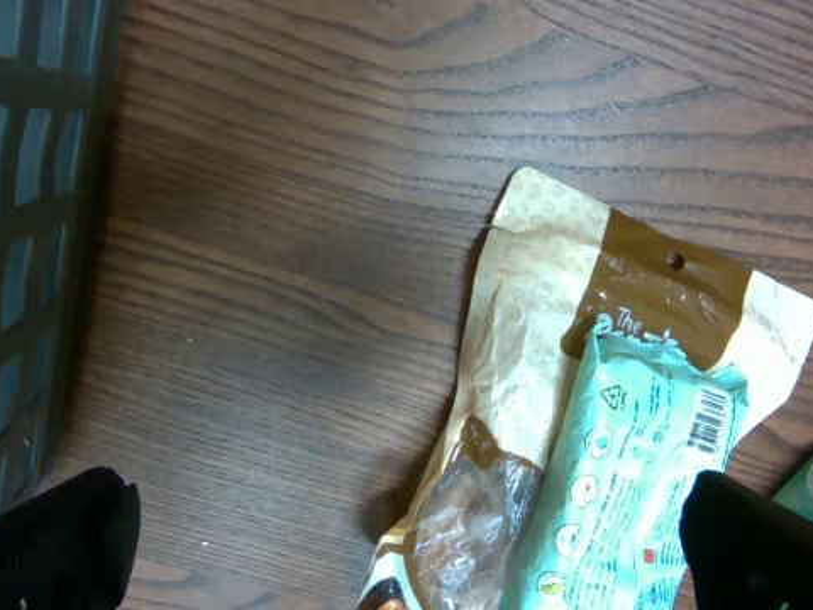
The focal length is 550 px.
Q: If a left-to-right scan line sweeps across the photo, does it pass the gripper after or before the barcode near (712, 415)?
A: Before
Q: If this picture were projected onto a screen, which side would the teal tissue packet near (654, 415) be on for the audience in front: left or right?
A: Right
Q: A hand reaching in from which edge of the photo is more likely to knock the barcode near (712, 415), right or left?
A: Right
